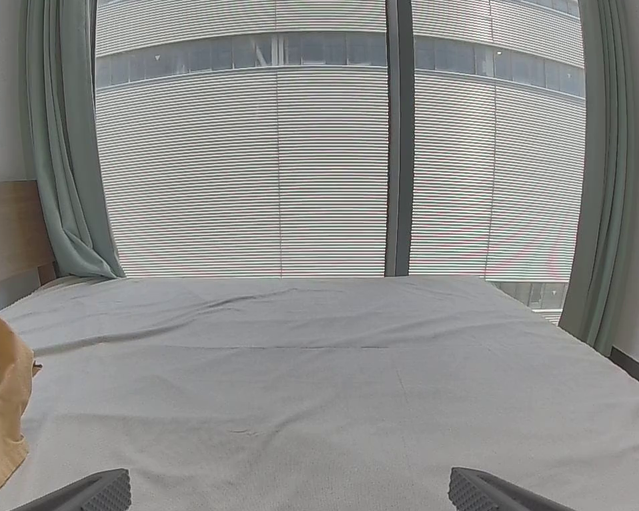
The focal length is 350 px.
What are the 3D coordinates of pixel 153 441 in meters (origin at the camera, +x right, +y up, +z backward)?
(-0.253, -0.282, -0.443)

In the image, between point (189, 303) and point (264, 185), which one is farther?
point (264, 185)

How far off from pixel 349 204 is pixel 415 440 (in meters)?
1.226

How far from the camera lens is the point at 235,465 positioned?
0.411 meters

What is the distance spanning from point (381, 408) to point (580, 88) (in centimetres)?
184.0

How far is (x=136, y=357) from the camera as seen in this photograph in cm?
70.6

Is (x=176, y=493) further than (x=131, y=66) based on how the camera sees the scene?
No

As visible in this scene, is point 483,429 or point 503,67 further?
point 503,67

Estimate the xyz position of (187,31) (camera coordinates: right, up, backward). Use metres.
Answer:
(-0.575, 1.036, -1.371)

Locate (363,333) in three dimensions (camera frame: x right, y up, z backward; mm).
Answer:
(115, -198, -864)

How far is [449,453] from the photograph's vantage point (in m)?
0.432

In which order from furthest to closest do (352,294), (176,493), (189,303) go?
(352,294) > (189,303) > (176,493)

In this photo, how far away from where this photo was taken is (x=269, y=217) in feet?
5.071

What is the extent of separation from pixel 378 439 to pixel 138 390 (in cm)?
45.3

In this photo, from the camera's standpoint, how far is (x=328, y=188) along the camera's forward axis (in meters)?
1.559

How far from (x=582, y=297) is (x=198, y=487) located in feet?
5.946

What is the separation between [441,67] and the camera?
1404 millimetres

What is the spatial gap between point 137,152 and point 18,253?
0.685m

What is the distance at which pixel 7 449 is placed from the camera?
33.6cm

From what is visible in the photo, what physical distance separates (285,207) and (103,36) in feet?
4.004

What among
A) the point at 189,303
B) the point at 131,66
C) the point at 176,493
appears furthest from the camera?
the point at 131,66

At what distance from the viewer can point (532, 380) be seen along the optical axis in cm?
62.8

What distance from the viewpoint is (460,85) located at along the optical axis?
4.658 feet
